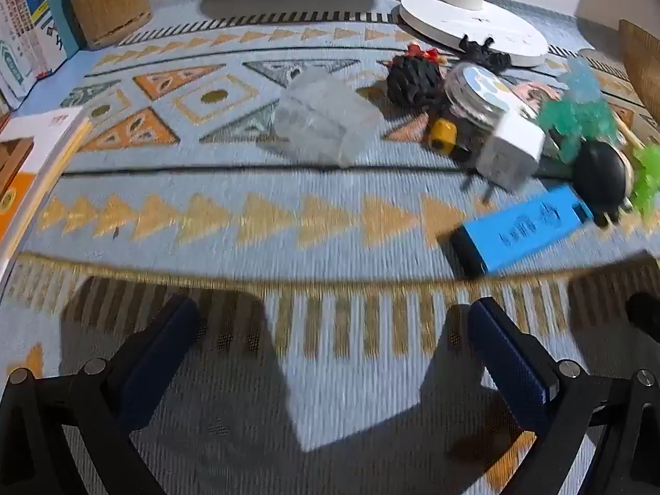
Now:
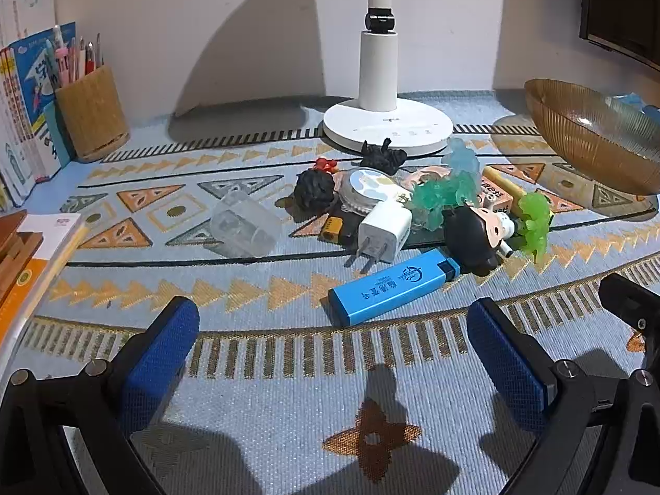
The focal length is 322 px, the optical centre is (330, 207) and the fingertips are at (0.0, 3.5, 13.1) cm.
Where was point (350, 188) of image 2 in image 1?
[463, 87]
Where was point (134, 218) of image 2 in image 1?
[155, 107]
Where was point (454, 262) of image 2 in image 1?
[586, 206]
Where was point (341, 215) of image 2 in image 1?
[453, 120]
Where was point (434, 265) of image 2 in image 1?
[569, 207]
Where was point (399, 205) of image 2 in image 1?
[526, 121]
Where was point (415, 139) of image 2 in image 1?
[512, 46]
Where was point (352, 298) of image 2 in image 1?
[488, 240]
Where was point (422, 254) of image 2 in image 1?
[551, 190]
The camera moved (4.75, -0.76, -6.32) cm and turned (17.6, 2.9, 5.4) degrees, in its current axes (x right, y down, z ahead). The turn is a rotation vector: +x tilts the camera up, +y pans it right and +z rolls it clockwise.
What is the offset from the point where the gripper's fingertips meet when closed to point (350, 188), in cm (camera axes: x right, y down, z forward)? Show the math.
Same point in image 1: (463, 87)
Lens distortion: too large to triangulate
Estimated depth ≈ 23.8 cm
Right of the camera = (x − centre x) × depth ÷ focal length = (350 − 330) × 23.8 ÷ 322 = 1.5 cm
Down from the camera = (y − centre y) × depth ÷ focal length = (188 − 207) × 23.8 ÷ 322 = -1.4 cm
From the fingertips = (right, down, depth) − fingertips = (1.5, -1.4, 23.8) − (0.0, 3.5, 13.1) = (1.5, -4.9, 10.7) cm
Between the fingers? no
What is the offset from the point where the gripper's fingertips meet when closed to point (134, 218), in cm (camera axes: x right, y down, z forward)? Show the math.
Same point in image 1: (155, 107)
Lens distortion: too large to triangulate
Estimated depth ≈ 25.5 cm
Right of the camera ≈ -17.9 cm
Down from the camera ≈ 1.0 cm
From the fingertips = (right, down, depth) − fingertips = (-17.9, 1.0, 25.5) − (0.0, 3.5, 13.1) = (-17.9, -2.5, 12.4) cm
Between the fingers? no
